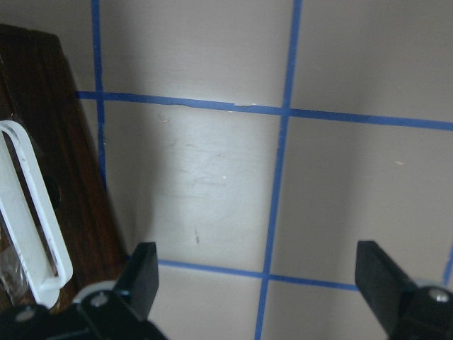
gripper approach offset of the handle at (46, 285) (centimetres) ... 13.0
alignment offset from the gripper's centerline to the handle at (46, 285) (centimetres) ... left: 19.0 / down: 10.1
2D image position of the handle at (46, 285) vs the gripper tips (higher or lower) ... lower
